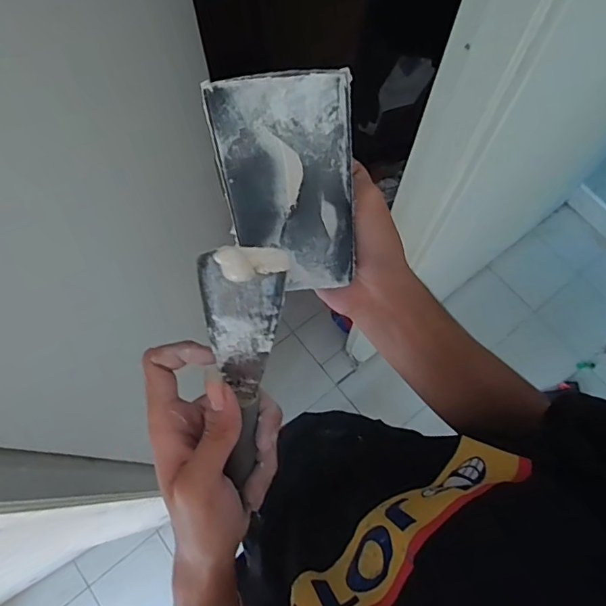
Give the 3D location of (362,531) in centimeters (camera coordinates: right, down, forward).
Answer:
(4.4, 16.9, 36.5)

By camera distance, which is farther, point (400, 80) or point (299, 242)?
point (400, 80)

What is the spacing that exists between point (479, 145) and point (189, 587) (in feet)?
2.170

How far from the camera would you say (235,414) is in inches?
10.84

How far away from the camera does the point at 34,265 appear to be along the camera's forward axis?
746 mm

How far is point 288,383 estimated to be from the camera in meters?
1.462

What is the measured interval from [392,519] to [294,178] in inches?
9.36

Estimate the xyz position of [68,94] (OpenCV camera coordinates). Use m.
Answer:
(-0.346, -0.308, 0.730)

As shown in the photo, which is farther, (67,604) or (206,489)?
(67,604)

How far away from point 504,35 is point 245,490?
0.561 metres

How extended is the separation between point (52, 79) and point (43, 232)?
22.2 centimetres

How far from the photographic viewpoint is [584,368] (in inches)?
83.19

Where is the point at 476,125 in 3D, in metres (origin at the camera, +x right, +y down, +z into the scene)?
(0.241, -0.247, 0.688)

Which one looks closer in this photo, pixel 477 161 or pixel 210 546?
pixel 210 546

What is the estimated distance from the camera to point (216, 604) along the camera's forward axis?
30.2cm

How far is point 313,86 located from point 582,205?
247.6 cm

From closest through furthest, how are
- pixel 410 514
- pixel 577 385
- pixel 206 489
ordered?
pixel 206 489 → pixel 410 514 → pixel 577 385

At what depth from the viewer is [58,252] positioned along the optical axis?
76.7cm

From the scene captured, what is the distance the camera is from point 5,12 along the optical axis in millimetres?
658

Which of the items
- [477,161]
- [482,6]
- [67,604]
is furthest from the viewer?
[67,604]

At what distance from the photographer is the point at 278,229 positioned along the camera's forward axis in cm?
29.9

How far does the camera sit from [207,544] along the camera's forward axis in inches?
10.79

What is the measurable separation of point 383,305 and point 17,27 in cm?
66.8
